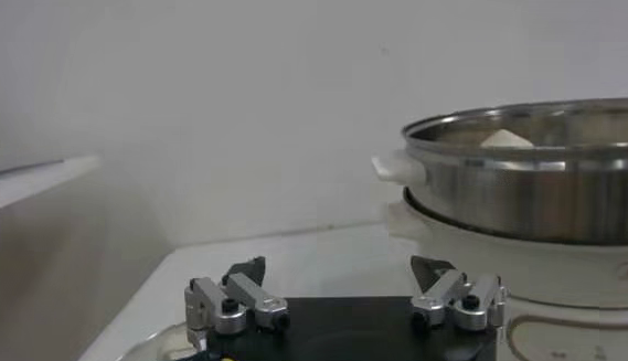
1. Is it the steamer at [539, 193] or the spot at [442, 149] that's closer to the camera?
the steamer at [539, 193]
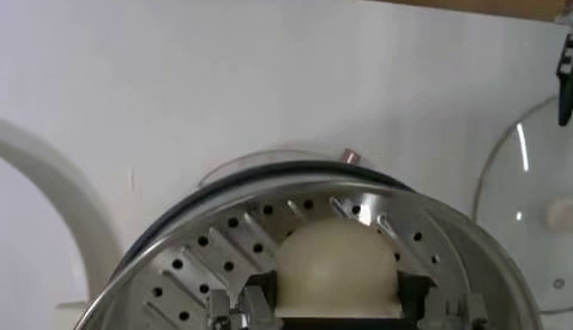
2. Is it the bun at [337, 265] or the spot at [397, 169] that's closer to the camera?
the bun at [337, 265]
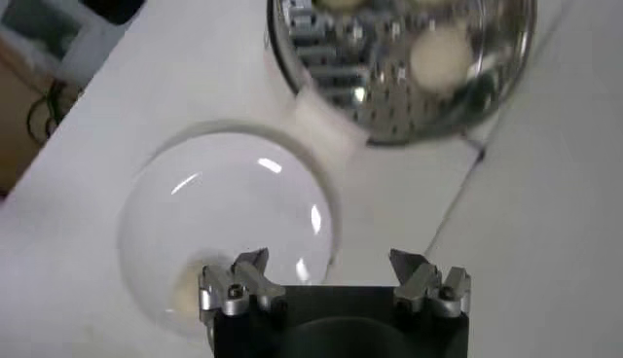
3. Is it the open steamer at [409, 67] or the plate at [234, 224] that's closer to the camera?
the open steamer
